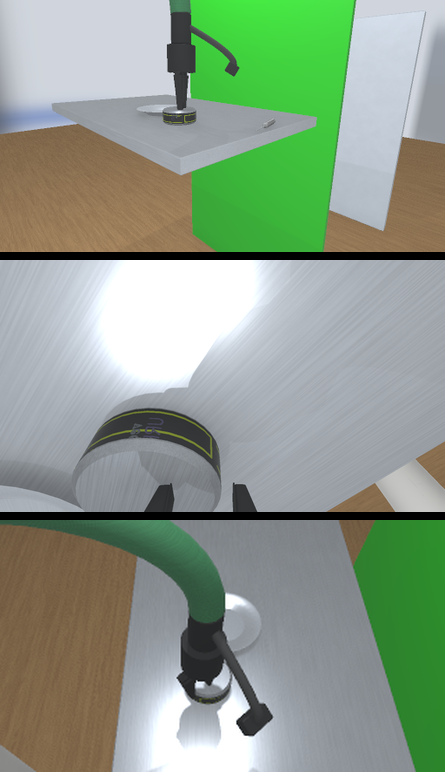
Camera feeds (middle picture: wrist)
Measured in 3D, the distance from the can located at 149,463 to the spot at 139,299 is 3.2 inches.
From where the picture was taken, the can located at 149,463 is about 4.8 inches away.
The z-distance from the camera to the spot at 332,402 is 6.0 inches.
The depth of the spot at 292,426 is 6.3 inches.
The spot at 53,315 lies at roughly 4.6 inches from the camera.
